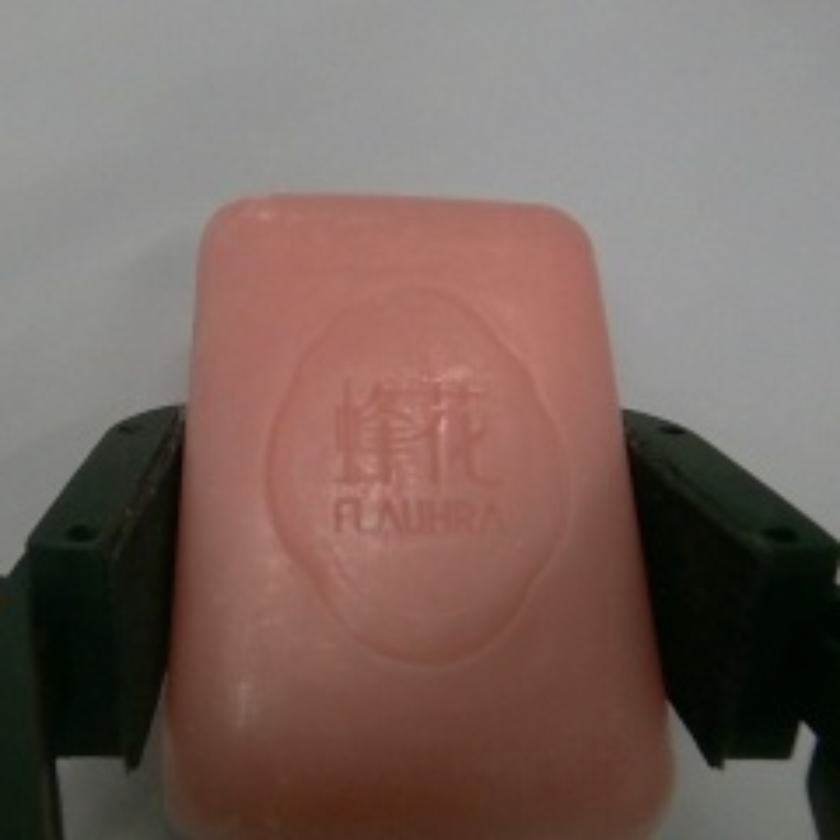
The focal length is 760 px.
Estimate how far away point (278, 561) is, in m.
0.074
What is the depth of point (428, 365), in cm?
8.0
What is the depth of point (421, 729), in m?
0.070
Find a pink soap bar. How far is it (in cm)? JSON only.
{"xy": [418, 684], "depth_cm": 7.1}
